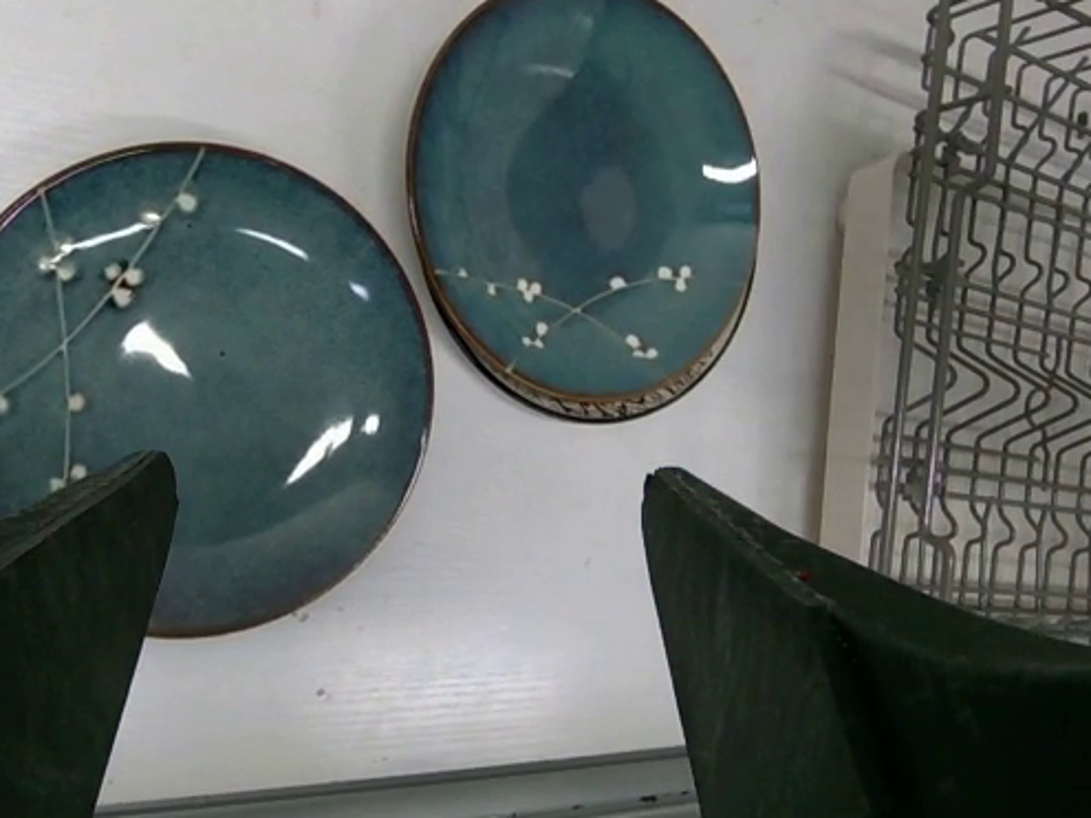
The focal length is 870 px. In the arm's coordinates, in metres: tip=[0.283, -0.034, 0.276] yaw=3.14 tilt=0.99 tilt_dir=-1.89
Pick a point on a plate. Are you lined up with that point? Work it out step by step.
Plate: pixel (186, 300)
Going straight down, the gripper lands at: (180, 434)
Gap right in the picture ≈ 0.002 m
Gap up in the picture ≈ 0.058 m
Picture right, in the arm's axes = (cos(yaw), sin(yaw)) = (cos(3.14), sin(3.14)) = (-1.000, 0.002)
Picture up, in the arm's axes = (-sin(yaw), cos(yaw)) = (-0.002, -1.000)
Move = gap right * picture right + gap up * picture up = 0.002 * (-1.000, 0.002) + 0.058 * (-0.002, -1.000) = (-0.002, -0.058) m
Goal = tip + move = (0.283, -0.034) + (-0.002, -0.058) = (0.281, -0.092) m
Distance to move = sqrt((-0.002)^2 + (-0.058)^2) = 0.058 m
Lined up (within 0.02 m)? 0.058 >= 0.02, so no
